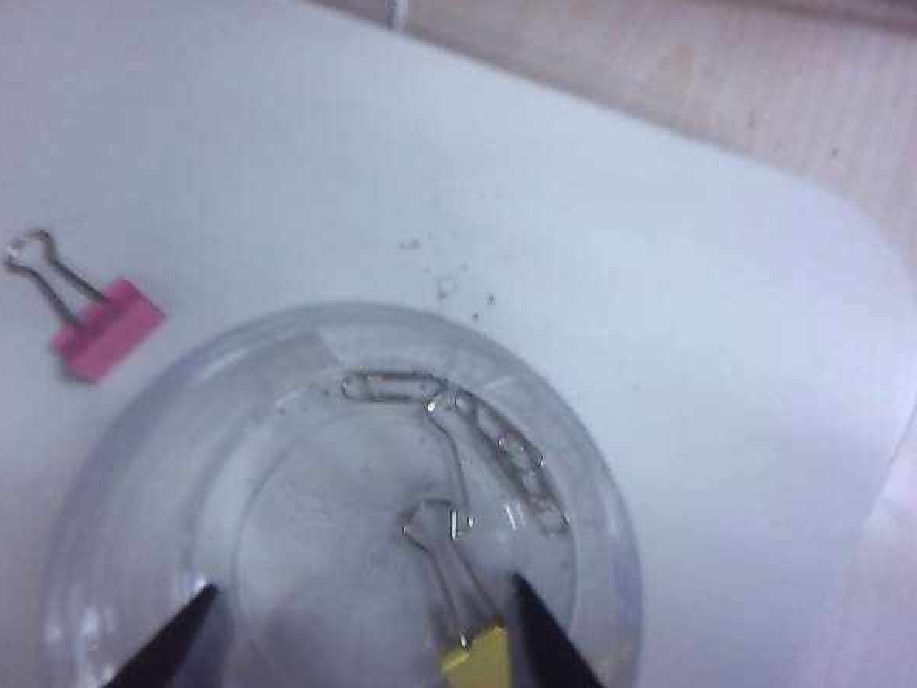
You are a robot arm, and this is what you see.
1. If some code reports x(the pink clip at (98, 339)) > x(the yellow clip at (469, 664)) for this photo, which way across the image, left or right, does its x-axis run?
Left.
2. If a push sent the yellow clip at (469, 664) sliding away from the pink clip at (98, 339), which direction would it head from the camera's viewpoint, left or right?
Right.
